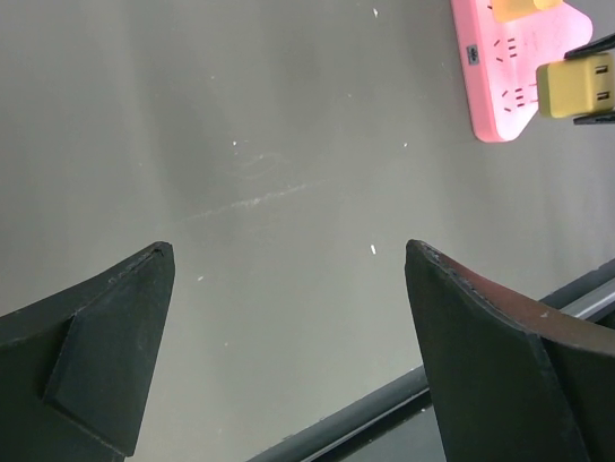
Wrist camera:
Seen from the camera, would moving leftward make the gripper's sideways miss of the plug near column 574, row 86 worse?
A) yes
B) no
A
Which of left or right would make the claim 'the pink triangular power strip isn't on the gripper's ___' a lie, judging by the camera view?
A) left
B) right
B
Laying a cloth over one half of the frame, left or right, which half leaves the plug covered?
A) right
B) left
A
